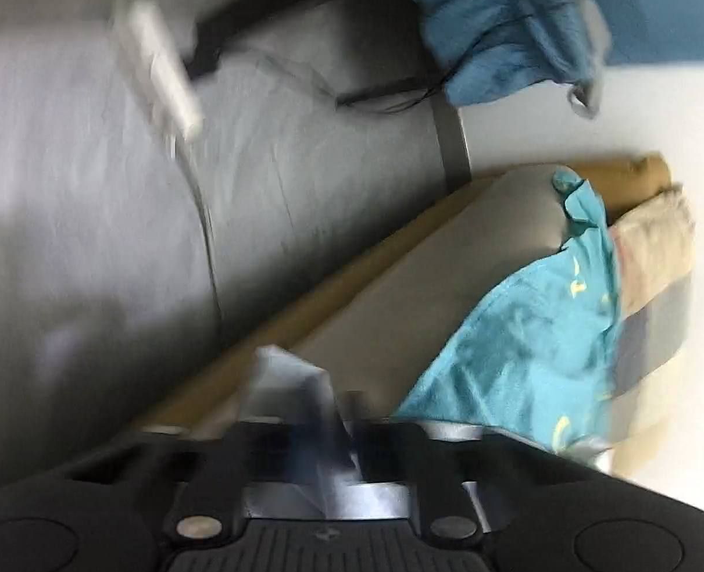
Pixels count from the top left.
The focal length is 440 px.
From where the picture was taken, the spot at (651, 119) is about 76.1 cm away.
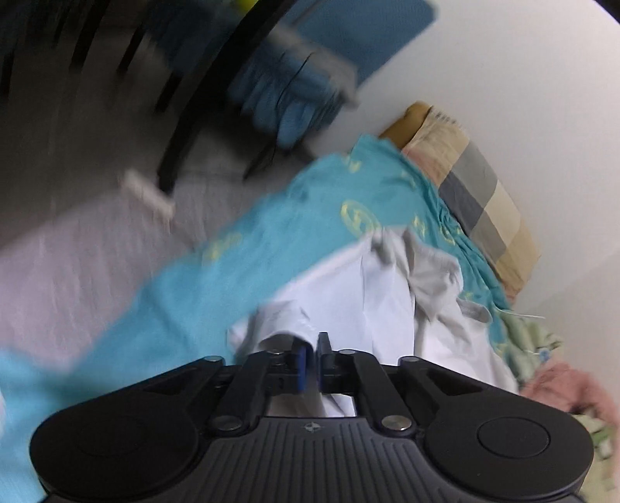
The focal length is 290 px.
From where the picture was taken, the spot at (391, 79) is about 94.1 cm away.
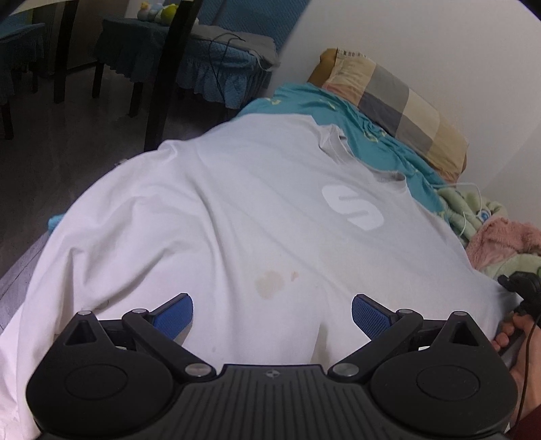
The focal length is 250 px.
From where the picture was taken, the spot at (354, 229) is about 31.8 cm away.
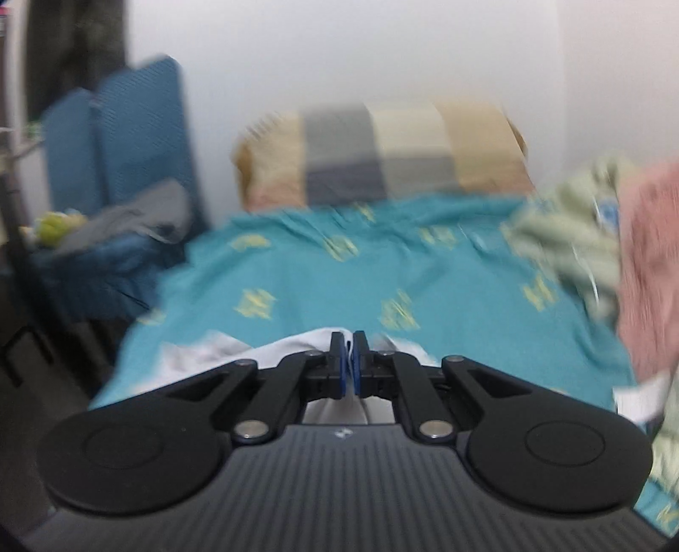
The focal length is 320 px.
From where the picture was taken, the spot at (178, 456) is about 4.5 cm away.
